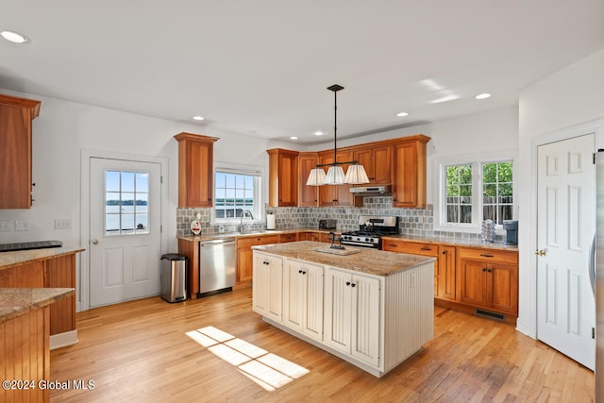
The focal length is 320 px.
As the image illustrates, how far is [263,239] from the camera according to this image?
5.30 meters

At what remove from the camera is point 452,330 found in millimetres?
3455

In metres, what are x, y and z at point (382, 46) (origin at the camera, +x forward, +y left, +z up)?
(2.49, -0.63, 1.21)

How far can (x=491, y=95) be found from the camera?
3.61 metres

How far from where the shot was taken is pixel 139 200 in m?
4.48

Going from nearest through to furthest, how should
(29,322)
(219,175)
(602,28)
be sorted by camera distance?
(29,322)
(602,28)
(219,175)

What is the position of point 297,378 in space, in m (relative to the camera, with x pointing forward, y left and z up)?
(2.50, 0.03, -1.39)

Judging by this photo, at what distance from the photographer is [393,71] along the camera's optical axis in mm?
2955

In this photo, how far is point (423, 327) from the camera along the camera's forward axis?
2.87 m

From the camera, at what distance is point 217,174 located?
5387mm

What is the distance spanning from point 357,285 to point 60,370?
250 cm

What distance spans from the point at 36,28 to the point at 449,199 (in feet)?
16.0

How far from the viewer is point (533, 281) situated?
3.27 m

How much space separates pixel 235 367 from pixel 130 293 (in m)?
2.51

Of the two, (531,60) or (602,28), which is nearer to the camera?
(602,28)

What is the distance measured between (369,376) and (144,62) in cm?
324

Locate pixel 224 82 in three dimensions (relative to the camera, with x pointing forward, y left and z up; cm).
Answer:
(327, 80, 122)

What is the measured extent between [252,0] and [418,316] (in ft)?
8.96

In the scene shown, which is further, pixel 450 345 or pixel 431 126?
pixel 431 126

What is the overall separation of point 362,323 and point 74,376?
2320 millimetres

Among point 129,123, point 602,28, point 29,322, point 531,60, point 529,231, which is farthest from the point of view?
point 129,123

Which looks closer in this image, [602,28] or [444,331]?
[602,28]

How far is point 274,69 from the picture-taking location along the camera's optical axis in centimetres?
294
